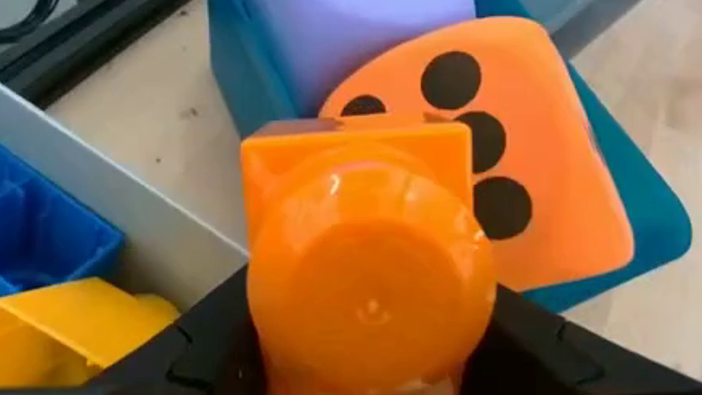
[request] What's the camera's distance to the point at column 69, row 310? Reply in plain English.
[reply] Maybe 10.6 cm.
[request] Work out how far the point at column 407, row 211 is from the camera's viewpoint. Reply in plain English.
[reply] Maybe 6.7 cm.
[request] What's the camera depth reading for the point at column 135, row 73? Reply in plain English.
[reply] Roughly 22.9 cm.
